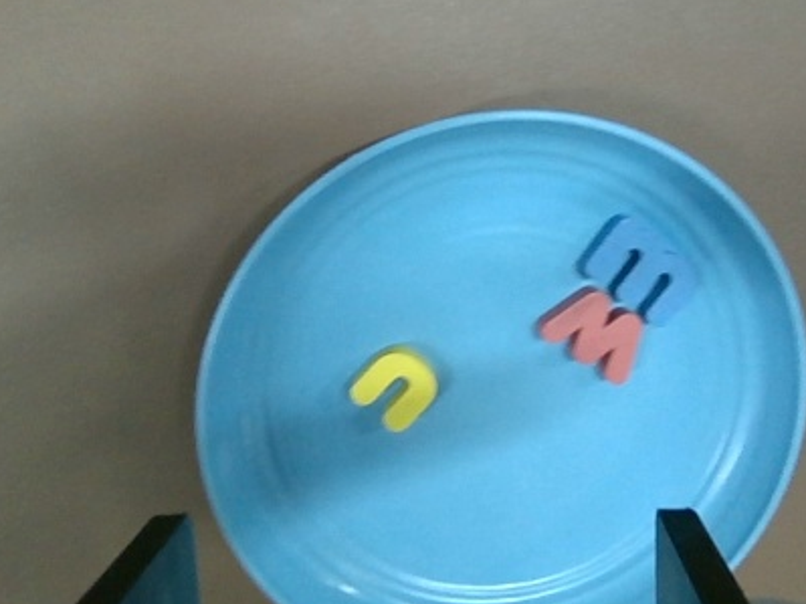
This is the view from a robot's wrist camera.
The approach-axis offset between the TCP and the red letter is 3.9 inches.
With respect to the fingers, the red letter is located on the right.
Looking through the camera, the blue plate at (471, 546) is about 10.9 inches away.
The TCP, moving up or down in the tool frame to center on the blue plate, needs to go 2.5 inches down.
